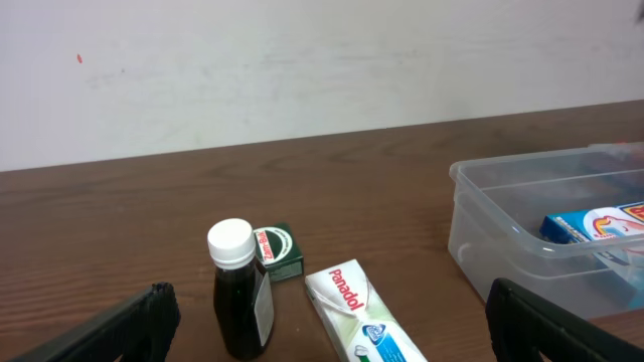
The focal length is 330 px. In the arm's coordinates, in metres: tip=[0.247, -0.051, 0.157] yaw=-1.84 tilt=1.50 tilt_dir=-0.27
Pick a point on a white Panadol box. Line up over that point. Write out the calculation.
White Panadol box: at (369, 340)
Spot straight below the gripper: below the image
Error right in the image ≈ 0.033 m
Error up in the image ≈ 0.077 m
Image right, in the arm's axes = (cos(yaw), sin(yaw)) = (cos(-1.84), sin(-1.84)) = (-0.266, -0.964)
Image up, in the arm's axes = (-sin(yaw), cos(yaw)) = (0.964, -0.266)
Move = error right × image right + error up × image up = 0.033 × (-0.266, -0.964) + 0.077 × (0.964, -0.266) = (0.065, -0.052) m
Target = tip + move = (0.247, -0.051) + (0.065, -0.052) = (0.312, -0.103) m
Distance to move = √(0.065² + (-0.052)²) = 0.083 m
Already lined up (within 0.02 m)? 0.083 ≥ 0.02, so no
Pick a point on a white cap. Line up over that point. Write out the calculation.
White cap: at (231, 237)
Spot straight below the gripper: below the image
Error right in the image ≈ -0.059 m
Error up in the image ≈ 0.096 m
Image right, in the arm's axes = (cos(yaw), sin(yaw)) = (cos(-1.84), sin(-1.84)) = (-0.266, -0.964)
Image up, in the arm's axes = (-sin(yaw), cos(yaw)) = (0.964, -0.266)
Move = error right × image right + error up × image up = -0.059 × (-0.266, -0.964) + 0.096 × (0.964, -0.266) = (0.108, 0.031) m
Target = tip + move = (0.247, -0.051) + (0.108, 0.031) = (0.355, -0.020) m
Distance to move = √(0.108² + 0.031²) = 0.112 m
Already lined up (within 0.02 m)? 0.112 ≥ 0.02, so no
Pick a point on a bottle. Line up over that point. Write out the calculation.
Bottle: at (243, 301)
Spot straight below the gripper: below the image
Error right in the image ≈ -0.054 m
Error up in the image ≈ 0.084 m
Image right, in the arm's axes = (cos(yaw), sin(yaw)) = (cos(-1.84), sin(-1.84)) = (-0.266, -0.964)
Image up, in the arm's axes = (-sin(yaw), cos(yaw)) = (0.964, -0.266)
Move = error right × image right + error up × image up = -0.054 × (-0.266, -0.964) + 0.084 × (0.964, -0.266) = (0.095, 0.030) m
Target = tip + move = (0.247, -0.051) + (0.095, 0.030) = (0.342, -0.021) m
Distance to move = √(0.095² + 0.030²) = 0.100 m
Already lined up (within 0.02 m)? 0.100 ≥ 0.02, so no
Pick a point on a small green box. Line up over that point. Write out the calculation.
Small green box: at (278, 250)
Spot straight below the gripper: below the image
Error right in the image ≈ -0.045 m
Error up in the image ≈ 0.177 m
Image right, in the arm's axes = (cos(yaw), sin(yaw)) = (cos(-1.84), sin(-1.84)) = (-0.266, -0.964)
Image up, in the arm's axes = (-sin(yaw), cos(yaw)) = (0.964, -0.266)
Move = error right × image right + error up × image up = -0.045 × (-0.266, -0.964) + 0.177 × (0.964, -0.266) = (0.183, -0.004) m
Target = tip + move = (0.247, -0.051) + (0.183, -0.004) = (0.430, -0.055) m
Distance to move = √(0.183² + (-0.004)²) = 0.183 m
Already lined up (within 0.02 m)? 0.183 ≥ 0.02, so no
